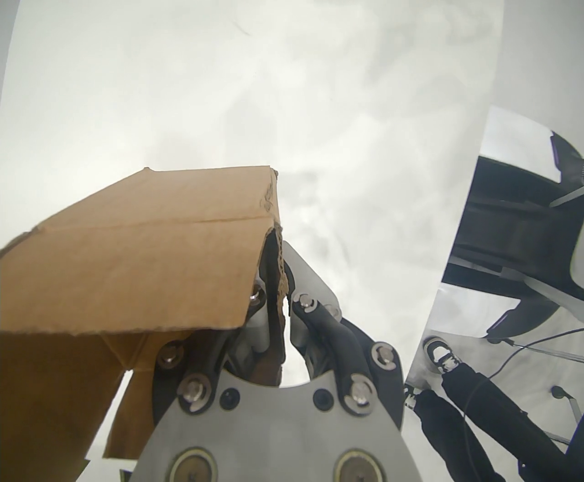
Query: For this image, determine the depth of the surface at [349, 121]. Use centimeters.
Result: Approx. 24.4 cm.
Query: What's the range from the camera to the surface at [379, 116]? Use centimeters.
Result: Approx. 24.4 cm.
Query: Estimate depth: the surface at [377, 298]. Use centimeters.
Result: Approx. 28.1 cm.
Query: Checking: how far is the surface at [272, 132] from the surface at [349, 121]? Use centimeters.
Result: Approx. 8.9 cm.
Query: Looking at this photo, would you say the surface at [175, 55] is nearer to the camera than the surface at [441, 446]?
Result: Yes.
